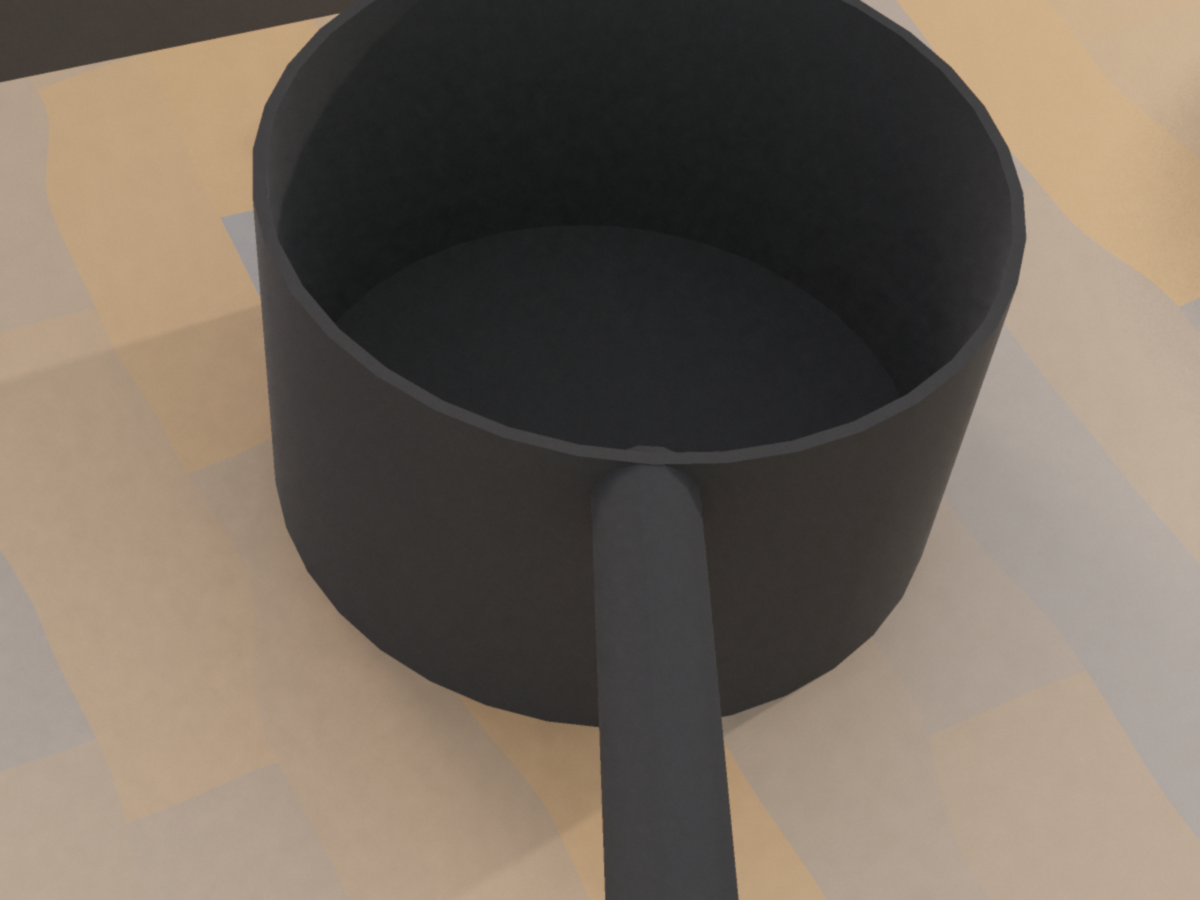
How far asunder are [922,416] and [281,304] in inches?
5.33

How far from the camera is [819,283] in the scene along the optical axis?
23.61 inches

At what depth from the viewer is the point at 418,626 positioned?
0.504 m

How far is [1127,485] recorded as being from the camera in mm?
575

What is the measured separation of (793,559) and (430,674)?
0.093 meters

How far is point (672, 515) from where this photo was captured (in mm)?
429

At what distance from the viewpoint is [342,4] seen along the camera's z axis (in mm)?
1028

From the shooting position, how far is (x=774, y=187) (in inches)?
23.25

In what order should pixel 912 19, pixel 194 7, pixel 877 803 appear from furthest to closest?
pixel 194 7, pixel 912 19, pixel 877 803

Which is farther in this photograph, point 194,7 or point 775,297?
point 194,7

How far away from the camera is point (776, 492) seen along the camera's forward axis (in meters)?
0.454

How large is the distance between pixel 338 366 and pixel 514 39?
0.139m

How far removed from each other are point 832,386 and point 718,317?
0.037m

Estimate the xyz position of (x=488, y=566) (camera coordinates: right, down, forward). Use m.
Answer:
(-0.023, 0.024, 0.474)

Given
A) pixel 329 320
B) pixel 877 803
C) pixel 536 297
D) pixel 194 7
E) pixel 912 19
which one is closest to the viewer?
pixel 329 320

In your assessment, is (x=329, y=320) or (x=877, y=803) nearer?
(x=329, y=320)

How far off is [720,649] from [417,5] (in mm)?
171

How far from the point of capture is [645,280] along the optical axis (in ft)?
1.979

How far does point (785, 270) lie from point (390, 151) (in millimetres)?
113

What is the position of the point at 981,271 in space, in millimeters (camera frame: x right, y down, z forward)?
(88, -41, 521)

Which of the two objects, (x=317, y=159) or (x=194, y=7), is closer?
(x=317, y=159)

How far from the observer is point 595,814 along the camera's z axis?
49.7cm

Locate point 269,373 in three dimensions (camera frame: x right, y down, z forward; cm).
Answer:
(-7.5, -1.7, 51.4)
